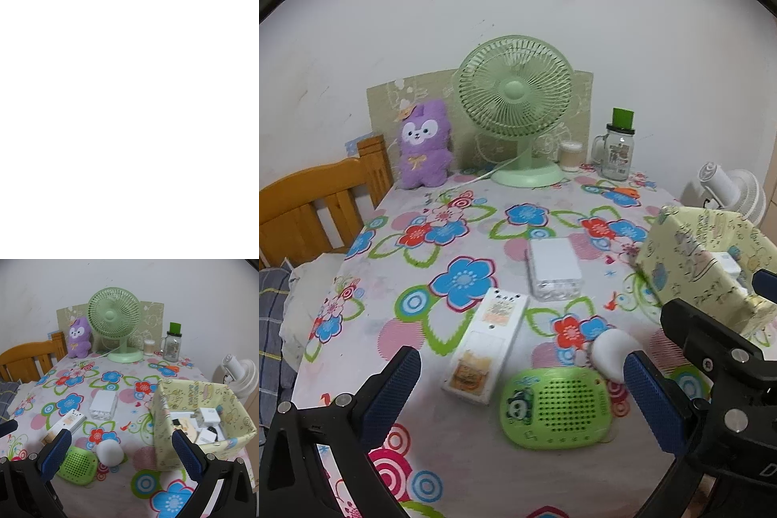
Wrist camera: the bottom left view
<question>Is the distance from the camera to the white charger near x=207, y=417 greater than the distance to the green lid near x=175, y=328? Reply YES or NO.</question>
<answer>NO</answer>
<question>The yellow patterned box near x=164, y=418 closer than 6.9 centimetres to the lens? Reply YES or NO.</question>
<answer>NO</answer>
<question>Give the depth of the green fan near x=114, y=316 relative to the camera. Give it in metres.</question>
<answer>0.378 metres</answer>
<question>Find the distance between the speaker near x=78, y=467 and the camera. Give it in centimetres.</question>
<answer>17.4 centimetres</answer>
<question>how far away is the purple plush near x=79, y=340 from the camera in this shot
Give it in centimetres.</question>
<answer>54.3 centimetres</answer>
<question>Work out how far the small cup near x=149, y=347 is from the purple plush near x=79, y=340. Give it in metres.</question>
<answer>0.349 metres</answer>
